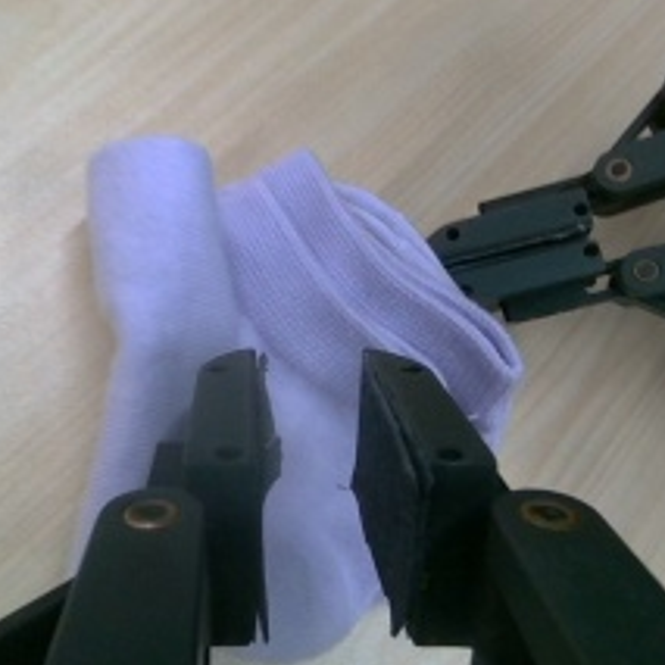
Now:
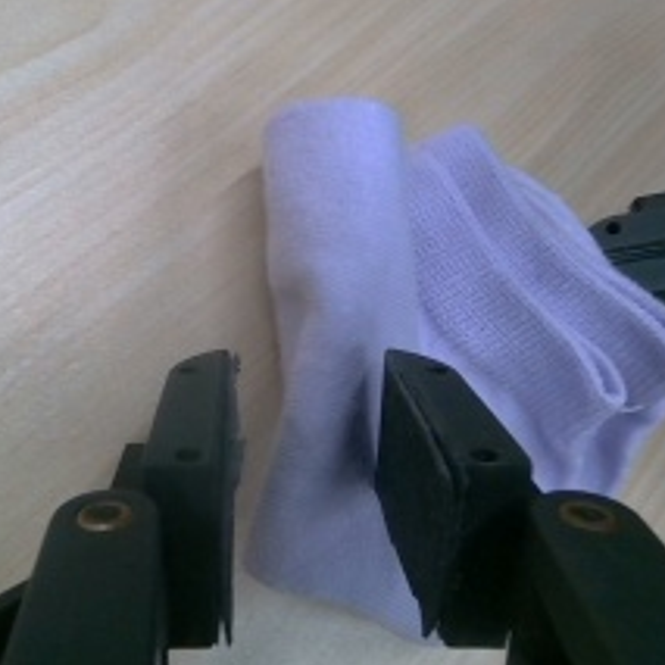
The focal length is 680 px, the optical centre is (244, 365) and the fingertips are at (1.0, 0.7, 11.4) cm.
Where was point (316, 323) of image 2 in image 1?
[121, 354]
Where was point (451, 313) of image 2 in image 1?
[284, 334]
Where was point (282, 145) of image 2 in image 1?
[97, 184]
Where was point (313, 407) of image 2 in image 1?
[117, 435]
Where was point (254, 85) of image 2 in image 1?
[100, 127]
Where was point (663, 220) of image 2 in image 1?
[502, 223]
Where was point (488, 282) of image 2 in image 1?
[316, 302]
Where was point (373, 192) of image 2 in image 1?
[173, 224]
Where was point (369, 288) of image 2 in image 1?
[173, 317]
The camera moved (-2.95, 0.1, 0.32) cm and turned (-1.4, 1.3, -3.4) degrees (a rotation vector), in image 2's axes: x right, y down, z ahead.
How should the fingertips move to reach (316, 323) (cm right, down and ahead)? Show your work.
Match in image 1: (121, 354)
Lens distortion: small
With the camera's turn undone = (121, 354) rotated by (1.4, -1.3, 3.4) degrees = (106, 330)
Disparity in x = 106 − 316 = -210 px
Pixels from centre = 106 − 244 = -138 px
Depth = (focal length × move right − pixels from centre × move ahead) / disparity = (680 × (-2.95) − (-138) × 0.32) / (-210) = (-2006 − (-44.16)) / (-210) = -1961.84 / (-210) = 9.3 cm
Right of the camera = (x − centre x) × depth / focal length = (316 − 244) × 9.3 / 680 = 1.0 cm
Down from the camera = (y − centre y) × depth / focal length = (323 − 365) × 9.3 / 680 = -0.6 cm
Offset = (right, down, depth) − fingertips = (1.0, -0.6, 9.3) − (1.0, 0.7, 11.4) = (0.0, -1.3, -2.1) cm
Between the fingers? no
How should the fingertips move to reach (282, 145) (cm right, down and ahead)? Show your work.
Match in image 1: (97, 184)
Lens distortion: small
With the camera's turn undone = (97, 184) rotated by (1.4, -1.3, 3.4) degrees = (91, 156)
Disparity in x = 91 − 282 = -191 px
Pixels from centre = 91 − 244 = -153 px
Depth = (focal length × move right − pixels from centre × move ahead) / disparity = (680 × (-2.95) − (-153) × 0.32) / (-191) = (-2006 − (-48.96)) / (-191) = -1957.04 / (-191) = 10.2 cm
Right of the camera = (x − centre x) × depth / focal length = (282 − 244) × 10.2 / 680 = 0.6 cm
Down from the camera = (y − centre y) × depth / focal length = (145 − 365) × 10.2 / 680 = -3.3 cm
Offset = (right, down, depth) − fingertips = (0.6, -3.3, 10.2) − (1.0, 0.7, 11.4) = (-0.4, -4.0, -1.2) cm
Between the fingers? no
